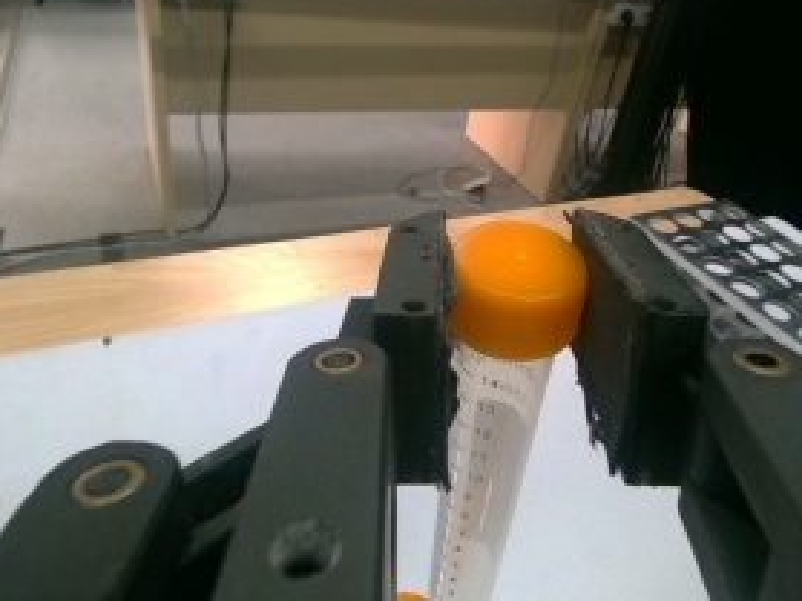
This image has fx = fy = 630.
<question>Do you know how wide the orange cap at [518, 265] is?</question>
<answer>Approximately 2.0 cm.</answer>
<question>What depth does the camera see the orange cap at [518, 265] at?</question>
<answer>10.1 cm, roughly.</answer>
